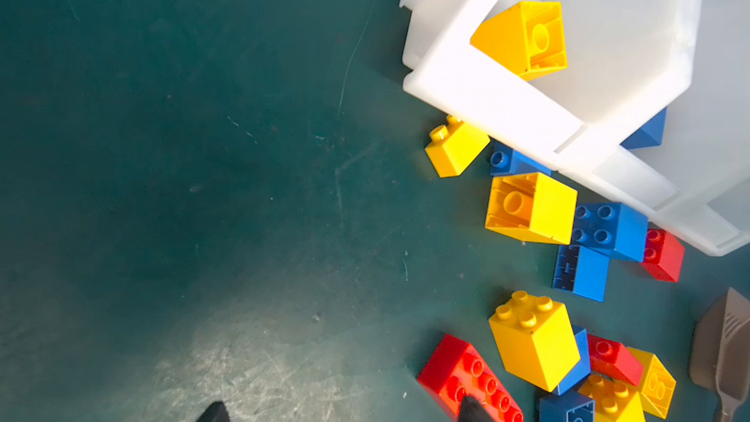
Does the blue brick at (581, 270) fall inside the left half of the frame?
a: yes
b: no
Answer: b
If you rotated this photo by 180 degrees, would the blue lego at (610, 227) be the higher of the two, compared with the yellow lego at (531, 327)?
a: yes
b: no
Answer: b
